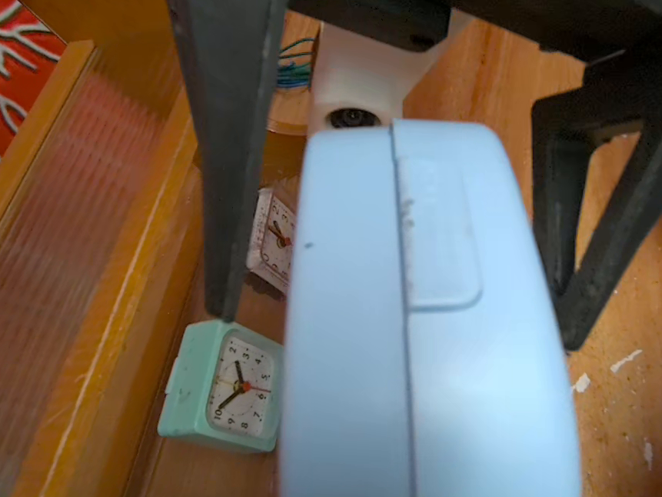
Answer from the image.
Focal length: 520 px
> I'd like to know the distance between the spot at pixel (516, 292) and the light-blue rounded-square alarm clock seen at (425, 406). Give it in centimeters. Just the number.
2.1
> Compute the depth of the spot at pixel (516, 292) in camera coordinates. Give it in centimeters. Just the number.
7.2
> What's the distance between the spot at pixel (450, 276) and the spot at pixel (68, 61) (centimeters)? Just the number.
36.3
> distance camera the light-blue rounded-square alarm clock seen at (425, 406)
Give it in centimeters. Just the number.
6.7
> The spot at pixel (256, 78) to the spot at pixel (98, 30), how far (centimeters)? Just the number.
31.7
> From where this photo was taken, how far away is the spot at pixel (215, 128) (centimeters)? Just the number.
9.5
